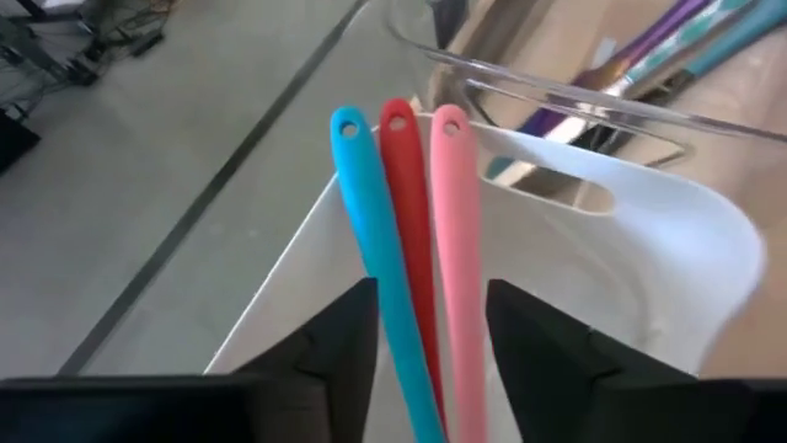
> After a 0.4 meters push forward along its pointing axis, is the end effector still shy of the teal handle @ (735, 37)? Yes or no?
No.
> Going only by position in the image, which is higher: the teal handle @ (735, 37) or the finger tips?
The teal handle @ (735, 37).
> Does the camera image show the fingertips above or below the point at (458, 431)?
Above.
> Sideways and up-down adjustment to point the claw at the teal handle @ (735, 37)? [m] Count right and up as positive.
(0.189, 0.080)
